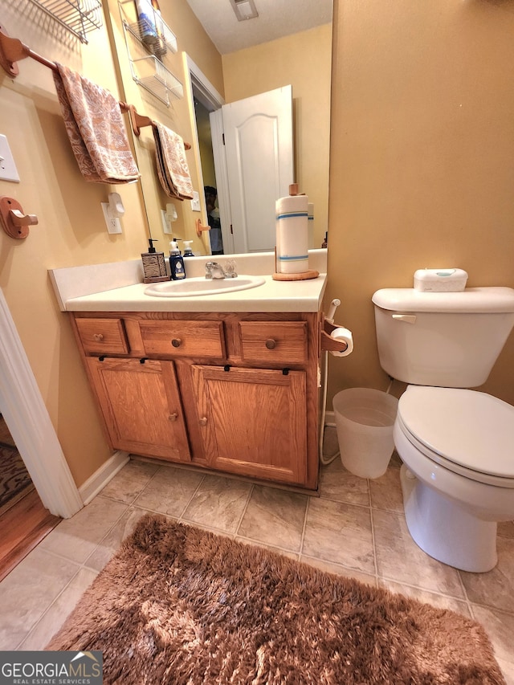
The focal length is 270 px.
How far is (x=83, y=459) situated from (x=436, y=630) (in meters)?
1.32

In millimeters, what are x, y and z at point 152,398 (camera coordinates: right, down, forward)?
(-423, 227, 1097)

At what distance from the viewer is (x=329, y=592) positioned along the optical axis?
0.81m

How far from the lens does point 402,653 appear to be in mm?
684

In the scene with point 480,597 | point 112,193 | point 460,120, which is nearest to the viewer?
point 480,597

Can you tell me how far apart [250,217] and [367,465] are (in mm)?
1274

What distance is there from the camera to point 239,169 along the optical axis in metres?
1.32

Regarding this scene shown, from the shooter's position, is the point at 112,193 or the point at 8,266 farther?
the point at 112,193

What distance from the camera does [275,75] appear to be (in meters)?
1.16

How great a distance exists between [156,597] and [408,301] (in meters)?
1.29

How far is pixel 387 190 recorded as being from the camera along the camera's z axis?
3.54 feet

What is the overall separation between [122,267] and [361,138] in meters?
1.15

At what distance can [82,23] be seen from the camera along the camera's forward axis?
0.99 m

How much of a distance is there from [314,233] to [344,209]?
16cm

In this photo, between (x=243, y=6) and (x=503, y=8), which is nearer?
(x=503, y=8)

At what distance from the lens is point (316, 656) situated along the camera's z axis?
27.1 inches

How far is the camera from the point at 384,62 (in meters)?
0.96

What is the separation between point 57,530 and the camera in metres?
1.06

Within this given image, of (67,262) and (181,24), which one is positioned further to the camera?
(181,24)

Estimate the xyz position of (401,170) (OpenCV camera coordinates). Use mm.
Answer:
(553, -660, 1044)

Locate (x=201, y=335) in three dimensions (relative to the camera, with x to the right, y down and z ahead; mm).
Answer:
(-191, -25, 930)

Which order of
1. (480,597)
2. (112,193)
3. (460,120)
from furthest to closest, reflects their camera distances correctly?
1. (112,193)
2. (460,120)
3. (480,597)

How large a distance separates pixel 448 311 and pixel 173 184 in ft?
4.53
